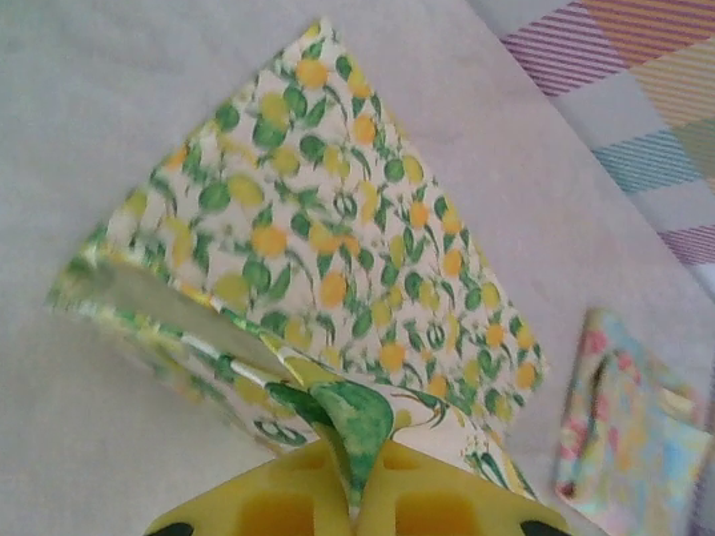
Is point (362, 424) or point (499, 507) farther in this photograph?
point (362, 424)

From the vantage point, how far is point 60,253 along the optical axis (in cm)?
26.8

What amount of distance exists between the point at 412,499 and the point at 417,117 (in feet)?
1.274

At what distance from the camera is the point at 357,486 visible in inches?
2.80

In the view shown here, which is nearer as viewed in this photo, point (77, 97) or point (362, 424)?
point (362, 424)

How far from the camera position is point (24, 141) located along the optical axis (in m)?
0.261

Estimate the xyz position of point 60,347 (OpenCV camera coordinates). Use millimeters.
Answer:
(-153, 41, 265)

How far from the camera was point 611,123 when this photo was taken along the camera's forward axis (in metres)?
0.542

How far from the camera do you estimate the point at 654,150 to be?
0.554m

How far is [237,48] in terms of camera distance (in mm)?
334

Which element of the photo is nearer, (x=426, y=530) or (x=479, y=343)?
(x=426, y=530)

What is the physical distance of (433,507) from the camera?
0.071 meters

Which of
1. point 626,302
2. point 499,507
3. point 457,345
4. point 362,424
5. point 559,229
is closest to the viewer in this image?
point 499,507

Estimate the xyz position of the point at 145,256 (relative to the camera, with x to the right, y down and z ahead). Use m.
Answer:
(-0.119, -0.007, 0.293)

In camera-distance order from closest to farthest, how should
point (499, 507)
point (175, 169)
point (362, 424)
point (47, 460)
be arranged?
point (499, 507)
point (362, 424)
point (47, 460)
point (175, 169)

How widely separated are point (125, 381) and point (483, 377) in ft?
0.959

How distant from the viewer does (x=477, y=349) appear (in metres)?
0.450

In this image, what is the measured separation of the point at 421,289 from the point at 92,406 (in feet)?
0.804

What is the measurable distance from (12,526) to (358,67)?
0.354 metres

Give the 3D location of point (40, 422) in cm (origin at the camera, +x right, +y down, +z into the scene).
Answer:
(-15.9, 7.8, 25.8)

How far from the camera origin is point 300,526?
0.071m

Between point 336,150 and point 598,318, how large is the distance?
1.148ft

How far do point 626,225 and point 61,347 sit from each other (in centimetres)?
59.0
